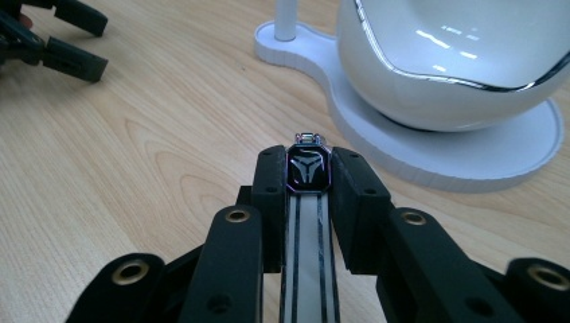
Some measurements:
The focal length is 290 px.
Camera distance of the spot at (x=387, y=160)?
19.0 cm
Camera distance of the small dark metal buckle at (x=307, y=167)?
10.9 cm
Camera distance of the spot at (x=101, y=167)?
19.6 cm
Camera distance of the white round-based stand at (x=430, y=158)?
18.6 cm
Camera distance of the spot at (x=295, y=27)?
26.7 cm
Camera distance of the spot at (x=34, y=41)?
20.7 cm
